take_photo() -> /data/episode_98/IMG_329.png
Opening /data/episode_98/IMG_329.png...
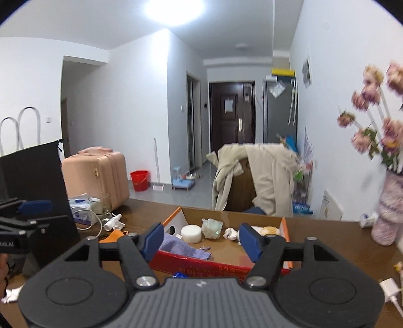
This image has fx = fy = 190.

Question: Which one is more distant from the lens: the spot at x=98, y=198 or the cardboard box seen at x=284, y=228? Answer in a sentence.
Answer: Depth comparison of the spot at x=98, y=198 and the cardboard box seen at x=284, y=228: the farther is the spot at x=98, y=198.

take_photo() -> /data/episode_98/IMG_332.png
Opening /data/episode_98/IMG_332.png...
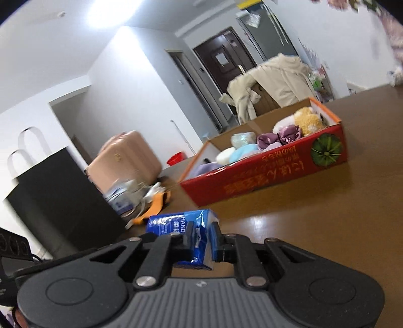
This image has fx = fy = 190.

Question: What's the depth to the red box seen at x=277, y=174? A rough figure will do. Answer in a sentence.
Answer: The depth of the red box seen at x=277, y=174 is 30 centimeters.

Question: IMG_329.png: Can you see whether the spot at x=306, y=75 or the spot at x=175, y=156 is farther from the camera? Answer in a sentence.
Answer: Depth comparison of the spot at x=306, y=75 and the spot at x=175, y=156: the farther is the spot at x=175, y=156.

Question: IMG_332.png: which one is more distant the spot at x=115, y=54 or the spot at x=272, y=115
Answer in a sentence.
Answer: Given the spot at x=115, y=54 and the spot at x=272, y=115, the farther one from the lens is the spot at x=115, y=54.

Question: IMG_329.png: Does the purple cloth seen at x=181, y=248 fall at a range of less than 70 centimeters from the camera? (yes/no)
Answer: Yes.

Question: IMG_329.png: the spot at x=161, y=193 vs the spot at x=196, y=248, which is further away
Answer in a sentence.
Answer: Measured from the camera, the farther of the spot at x=161, y=193 and the spot at x=196, y=248 is the spot at x=161, y=193.

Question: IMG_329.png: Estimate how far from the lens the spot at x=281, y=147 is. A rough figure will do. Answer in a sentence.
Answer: The spot at x=281, y=147 appears at a camera distance of 107 centimeters.

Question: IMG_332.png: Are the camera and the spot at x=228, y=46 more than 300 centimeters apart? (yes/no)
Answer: Yes.

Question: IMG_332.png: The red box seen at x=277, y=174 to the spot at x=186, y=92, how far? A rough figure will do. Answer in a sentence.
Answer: Between the red box seen at x=277, y=174 and the spot at x=186, y=92, the distance is 325 centimeters.

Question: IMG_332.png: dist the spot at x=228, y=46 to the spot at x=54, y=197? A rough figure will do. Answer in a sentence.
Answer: The direct distance between the spot at x=228, y=46 and the spot at x=54, y=197 works out to 479 centimeters.

